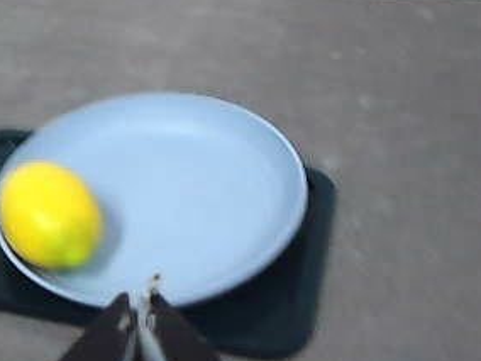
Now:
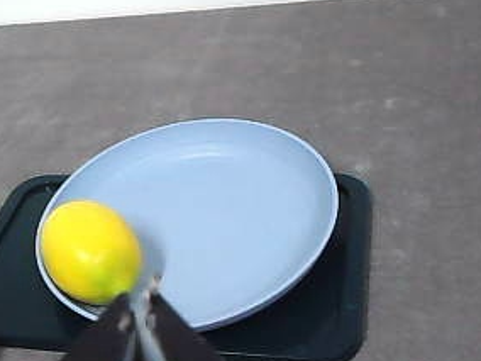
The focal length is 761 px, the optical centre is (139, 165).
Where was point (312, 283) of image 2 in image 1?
[268, 275]
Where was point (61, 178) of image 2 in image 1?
[24, 134]
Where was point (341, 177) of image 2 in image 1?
[311, 172]
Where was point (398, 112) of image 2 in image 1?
[372, 112]
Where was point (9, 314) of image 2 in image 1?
out of view
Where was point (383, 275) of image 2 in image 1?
[338, 275]
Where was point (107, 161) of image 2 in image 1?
[75, 123]
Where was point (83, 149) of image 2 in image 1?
[51, 107]
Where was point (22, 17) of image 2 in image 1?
out of view
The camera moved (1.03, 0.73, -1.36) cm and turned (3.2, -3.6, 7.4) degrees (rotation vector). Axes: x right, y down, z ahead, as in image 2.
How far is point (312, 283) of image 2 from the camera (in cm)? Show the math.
In image 1: (268, 275)
Lens distortion: small
Without the rotation = (268, 275) rotated by (-3.2, 3.6, -7.4) degrees = (335, 299)
Shift in x = 335 - 312 = 23 px
Pixels from centre = 335 - 139 = 196 px
Depth = (focal length * move right - pixels from centre * move ahead) / shift = (761 * 1.03 - 196 * (-1.36)) / 23 = (783.83 - (-266.56)) / 23 = 1050.39 / 23 = 45.7 cm
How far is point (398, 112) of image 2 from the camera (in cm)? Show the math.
In image 1: (372, 112)
Lens distortion: small
Without the rotation = (372, 112) rotated by (-3.2, 3.6, -7.4) degrees = (418, 121)
Shift in x = 418 - 398 = 20 px
Pixels from centre = 418 - 139 = 279 px
Depth = (focal length * move right - pixels from centre * move ahead) / shift = (761 * 1.03 - 279 * (-1.36)) / 20 = (783.83 - (-379.44)) / 20 = 1163.27 / 20 = 58.2 cm
